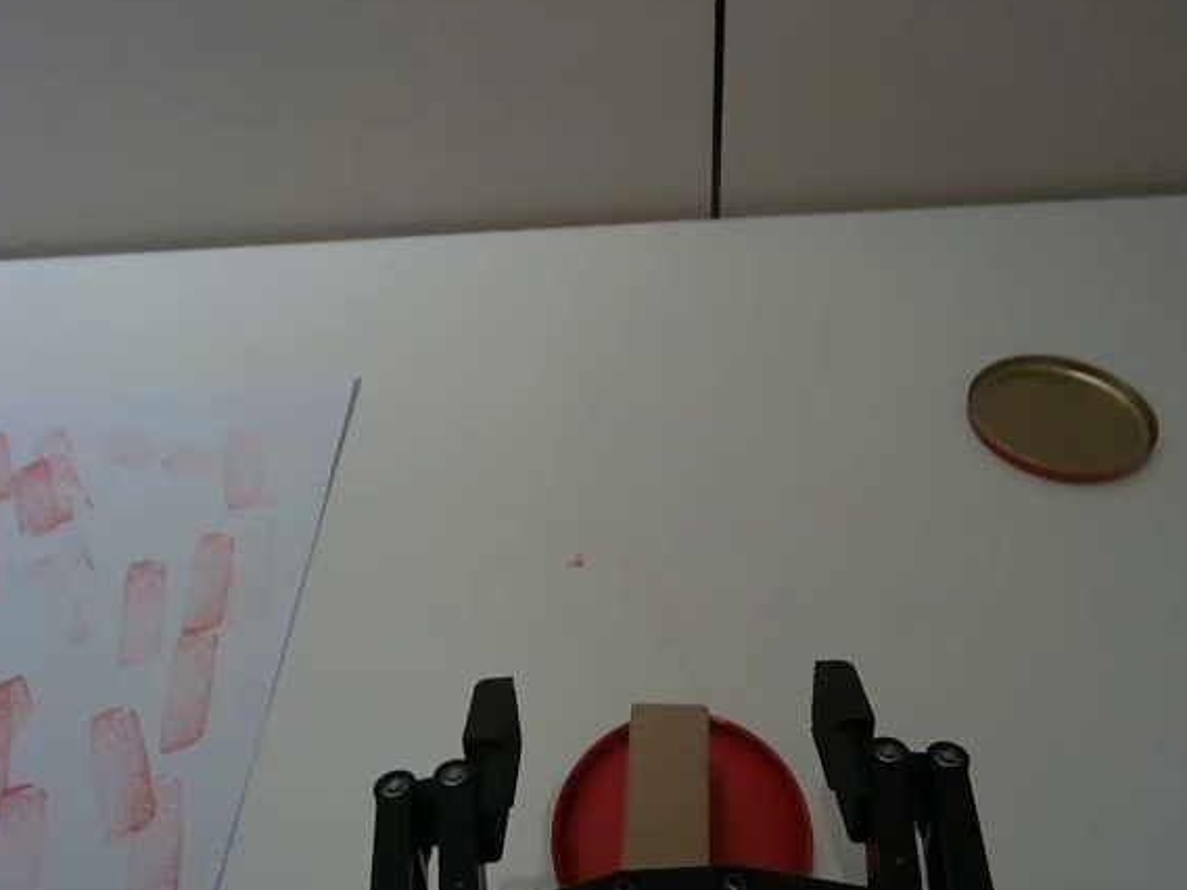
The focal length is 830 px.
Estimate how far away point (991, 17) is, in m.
0.34
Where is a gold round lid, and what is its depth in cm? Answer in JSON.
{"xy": [1062, 418], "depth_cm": 30.4}
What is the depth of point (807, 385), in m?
0.32
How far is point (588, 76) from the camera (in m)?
0.35
